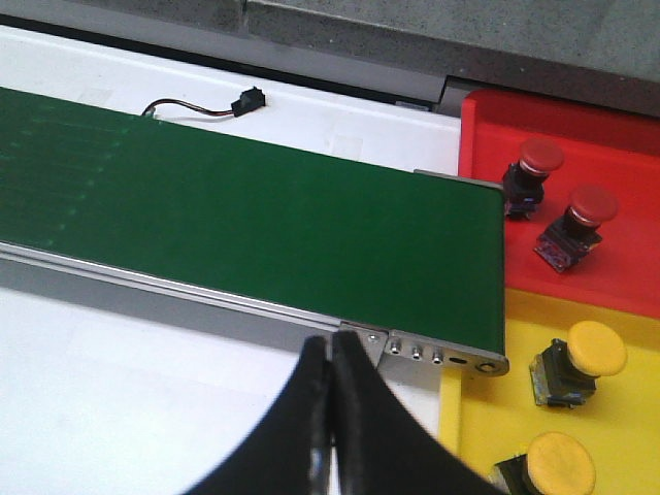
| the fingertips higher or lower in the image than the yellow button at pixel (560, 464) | higher |
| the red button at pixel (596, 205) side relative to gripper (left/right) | right |
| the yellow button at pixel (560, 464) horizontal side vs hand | right |
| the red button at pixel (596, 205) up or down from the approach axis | down |
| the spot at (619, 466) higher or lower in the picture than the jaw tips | lower |
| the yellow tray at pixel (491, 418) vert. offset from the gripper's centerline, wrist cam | down: 188 millimeters |
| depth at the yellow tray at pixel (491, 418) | 378 millimeters |
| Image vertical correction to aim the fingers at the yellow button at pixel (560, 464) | down |
